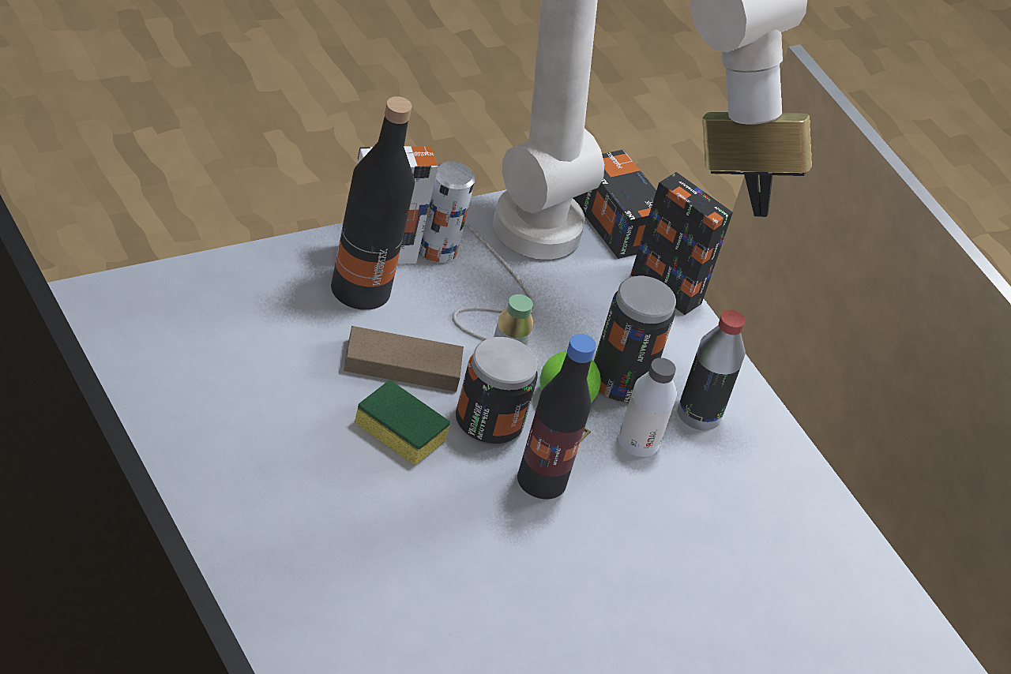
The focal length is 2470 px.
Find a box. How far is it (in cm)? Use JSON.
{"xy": [682, 240], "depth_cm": 314.3}
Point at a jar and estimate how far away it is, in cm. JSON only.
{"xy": [633, 334], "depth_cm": 297.7}
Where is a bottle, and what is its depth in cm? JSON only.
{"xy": [713, 373], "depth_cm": 298.8}
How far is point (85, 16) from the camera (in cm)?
460.9
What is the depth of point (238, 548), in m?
2.775
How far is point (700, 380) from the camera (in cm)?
300.5
